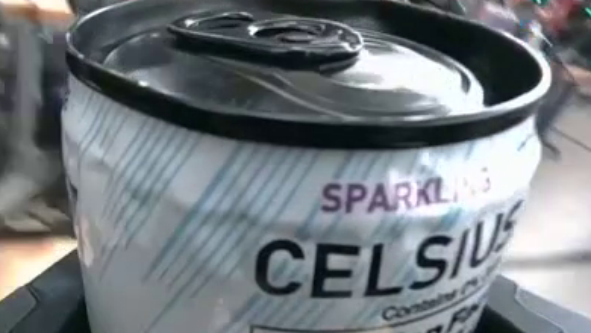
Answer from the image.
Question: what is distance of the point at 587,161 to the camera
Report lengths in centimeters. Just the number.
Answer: 451.0

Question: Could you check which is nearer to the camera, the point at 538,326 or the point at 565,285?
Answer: point at 538,326

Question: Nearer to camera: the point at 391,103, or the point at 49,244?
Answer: point at 391,103

